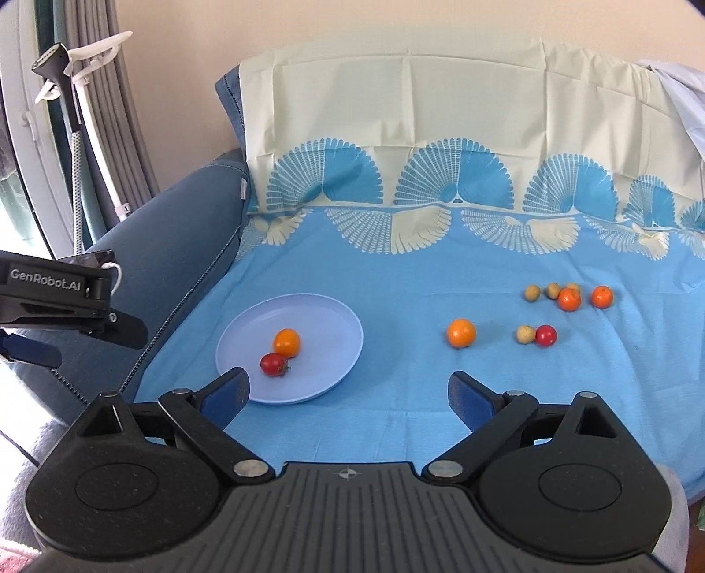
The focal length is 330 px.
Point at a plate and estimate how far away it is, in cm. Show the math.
Location: (344, 318)
Edges: (217, 370), (362, 328)
Apparent size = sqrt((362 - 217)^2 + (370 - 328)^2) = 151 px
Physical size: about 19.1 cm
Distance = focal length * physical size / apparent size = 330 * 19.1 / 151 = 41.7 cm
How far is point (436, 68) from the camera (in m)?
0.554
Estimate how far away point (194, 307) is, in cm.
51.6
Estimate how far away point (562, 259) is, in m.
0.511
